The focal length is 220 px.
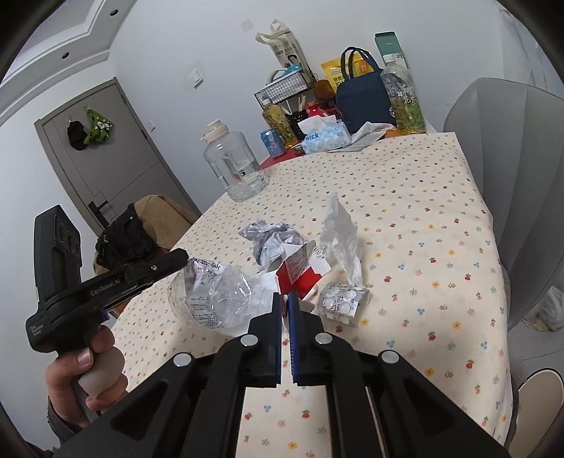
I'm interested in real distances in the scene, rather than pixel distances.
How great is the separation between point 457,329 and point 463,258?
82 millimetres

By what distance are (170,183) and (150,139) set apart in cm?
46.7

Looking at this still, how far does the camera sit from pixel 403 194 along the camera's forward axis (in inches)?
11.55

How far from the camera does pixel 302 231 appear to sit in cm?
34.0

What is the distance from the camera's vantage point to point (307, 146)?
58.3 cm

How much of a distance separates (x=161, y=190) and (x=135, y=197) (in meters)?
0.264

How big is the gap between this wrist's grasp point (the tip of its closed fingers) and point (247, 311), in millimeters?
40

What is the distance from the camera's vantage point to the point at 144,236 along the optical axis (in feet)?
2.276

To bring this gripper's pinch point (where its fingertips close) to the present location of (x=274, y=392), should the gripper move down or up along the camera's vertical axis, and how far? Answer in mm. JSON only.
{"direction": "down", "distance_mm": 103}

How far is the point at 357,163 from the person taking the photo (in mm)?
441

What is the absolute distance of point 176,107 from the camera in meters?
1.176

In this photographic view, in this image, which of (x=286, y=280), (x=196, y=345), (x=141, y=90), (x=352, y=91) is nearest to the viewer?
(x=286, y=280)

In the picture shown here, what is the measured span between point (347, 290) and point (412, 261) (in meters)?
0.086

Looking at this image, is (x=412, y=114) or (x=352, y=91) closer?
(x=412, y=114)

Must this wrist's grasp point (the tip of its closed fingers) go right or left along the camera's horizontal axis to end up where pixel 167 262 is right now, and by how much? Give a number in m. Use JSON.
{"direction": "left", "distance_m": 0.108}

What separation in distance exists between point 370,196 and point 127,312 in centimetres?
57.8

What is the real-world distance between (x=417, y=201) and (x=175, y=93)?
1.570 metres

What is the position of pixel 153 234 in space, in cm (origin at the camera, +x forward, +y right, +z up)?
(71.1, -48.3, 2.7)

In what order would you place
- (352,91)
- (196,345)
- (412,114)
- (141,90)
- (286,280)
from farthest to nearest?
(141,90)
(352,91)
(412,114)
(196,345)
(286,280)

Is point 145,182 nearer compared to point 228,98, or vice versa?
point 228,98

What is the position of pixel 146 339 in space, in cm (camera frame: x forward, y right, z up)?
(30.3, -24.2, -17.5)

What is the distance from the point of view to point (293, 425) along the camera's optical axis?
0.436ft

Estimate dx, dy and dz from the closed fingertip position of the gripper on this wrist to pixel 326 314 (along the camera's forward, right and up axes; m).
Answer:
(0.066, 0.041, -0.032)

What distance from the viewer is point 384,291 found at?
0.198 m

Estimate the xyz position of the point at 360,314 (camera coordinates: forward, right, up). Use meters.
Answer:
(0.192, 0.076, -0.071)

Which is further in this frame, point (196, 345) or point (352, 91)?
point (352, 91)

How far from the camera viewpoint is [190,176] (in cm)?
164.7
